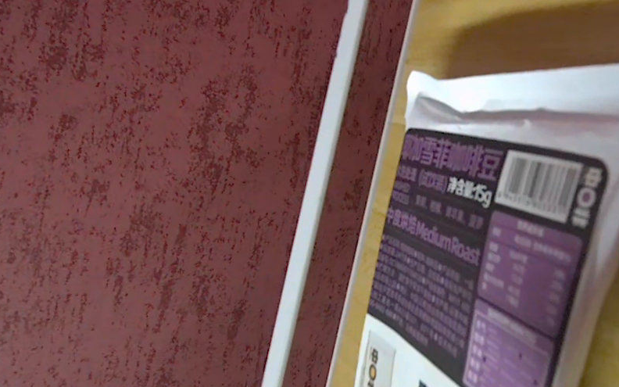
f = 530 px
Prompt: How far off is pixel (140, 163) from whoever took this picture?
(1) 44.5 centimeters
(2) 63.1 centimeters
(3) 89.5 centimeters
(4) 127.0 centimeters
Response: 2

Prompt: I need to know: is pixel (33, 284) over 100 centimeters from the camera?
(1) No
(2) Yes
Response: 1

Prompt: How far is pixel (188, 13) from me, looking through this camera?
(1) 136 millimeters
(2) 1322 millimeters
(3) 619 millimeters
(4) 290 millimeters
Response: 3

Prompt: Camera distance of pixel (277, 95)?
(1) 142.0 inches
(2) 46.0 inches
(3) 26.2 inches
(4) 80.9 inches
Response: 3

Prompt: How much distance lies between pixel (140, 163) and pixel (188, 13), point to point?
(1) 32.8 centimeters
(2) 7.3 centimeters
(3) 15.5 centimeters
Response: 3

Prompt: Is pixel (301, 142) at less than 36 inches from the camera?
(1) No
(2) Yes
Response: 2

